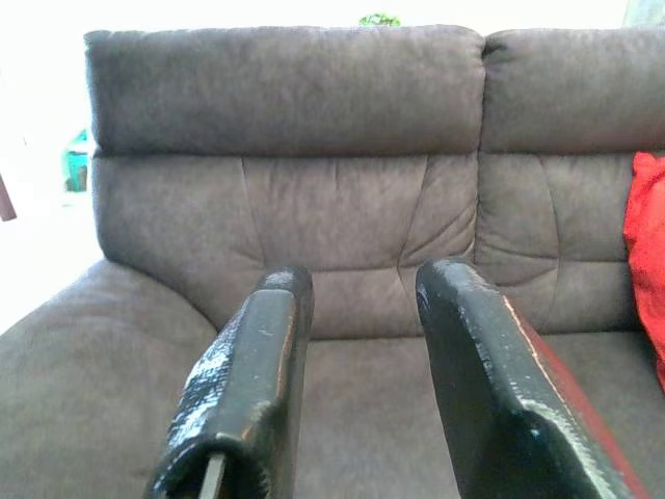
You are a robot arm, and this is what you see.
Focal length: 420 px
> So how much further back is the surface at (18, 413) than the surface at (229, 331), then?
34.7 cm
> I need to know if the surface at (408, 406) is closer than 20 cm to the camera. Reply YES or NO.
NO
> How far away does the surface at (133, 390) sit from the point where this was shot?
49.7 cm
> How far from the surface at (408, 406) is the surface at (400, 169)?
38.0 cm
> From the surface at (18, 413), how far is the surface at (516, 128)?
78.5 cm
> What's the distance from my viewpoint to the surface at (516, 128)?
71.2 cm
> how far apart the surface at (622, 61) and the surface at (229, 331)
83.8 cm
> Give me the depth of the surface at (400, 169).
71.8 cm
